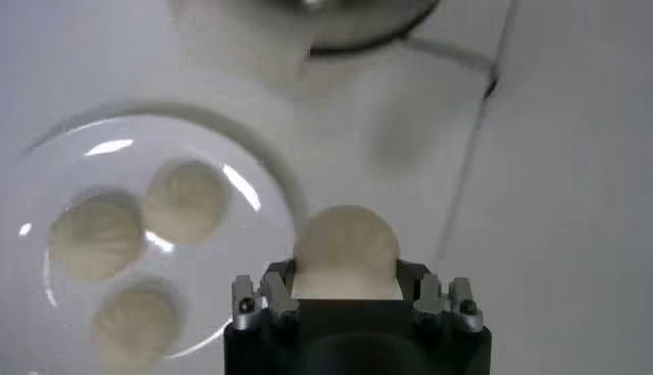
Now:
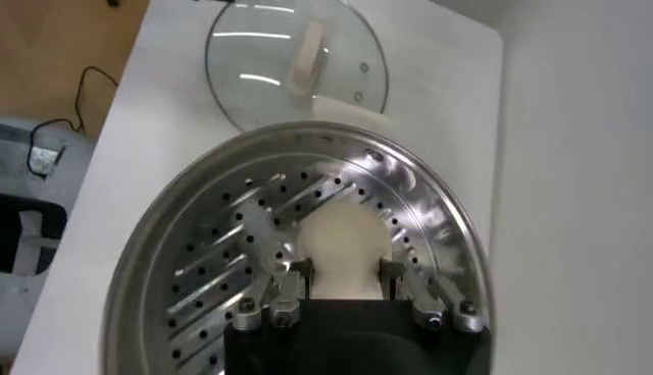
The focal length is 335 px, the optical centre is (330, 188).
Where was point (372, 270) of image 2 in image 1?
moved
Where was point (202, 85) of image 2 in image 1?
out of view
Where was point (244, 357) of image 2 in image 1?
on the gripper
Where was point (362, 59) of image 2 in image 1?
out of view
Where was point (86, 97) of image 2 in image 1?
out of view
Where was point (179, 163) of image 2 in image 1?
out of view
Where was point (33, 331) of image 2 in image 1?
out of view
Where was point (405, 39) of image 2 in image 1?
out of view
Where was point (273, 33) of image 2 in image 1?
out of view
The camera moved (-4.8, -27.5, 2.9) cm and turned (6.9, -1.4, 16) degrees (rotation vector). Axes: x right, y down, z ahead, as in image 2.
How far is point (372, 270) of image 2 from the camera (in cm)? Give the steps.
In image 1: it moved, so can't triangulate
Estimated depth ≈ 22.1 cm
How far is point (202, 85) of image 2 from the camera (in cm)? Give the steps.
In image 1: out of view, so can't triangulate
Estimated depth ≈ 46.7 cm
